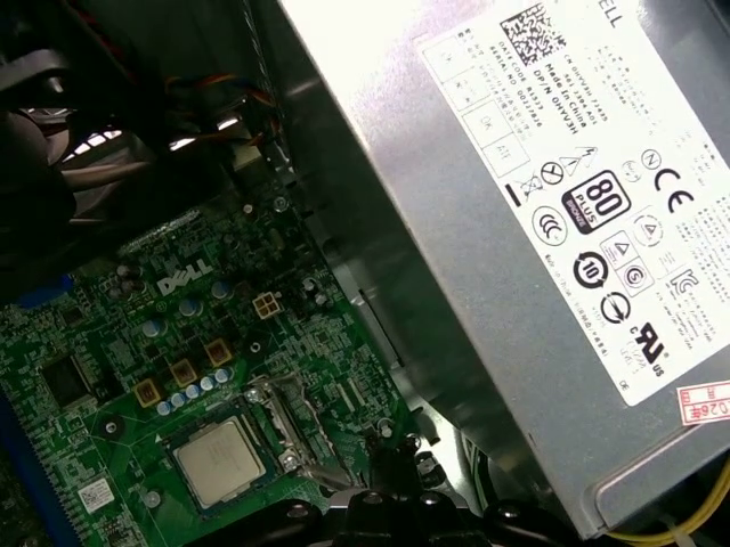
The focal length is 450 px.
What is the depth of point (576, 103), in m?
0.086
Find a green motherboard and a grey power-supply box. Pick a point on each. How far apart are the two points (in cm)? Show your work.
Green motherboard: pixel (203, 384), depth: about 20.5 cm
Grey power-supply box: pixel (510, 162), depth: about 8.4 cm
Offset across the image: about 12.2 cm
Depth offset = 20.5 - 8.4 = 12.1 cm
Distance = sqrt(offset across the image^2 + depth offset^2) = sqrt(12.2^2 + 12.1^2) = 17.2 cm
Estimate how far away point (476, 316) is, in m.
0.082
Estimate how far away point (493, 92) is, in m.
0.085
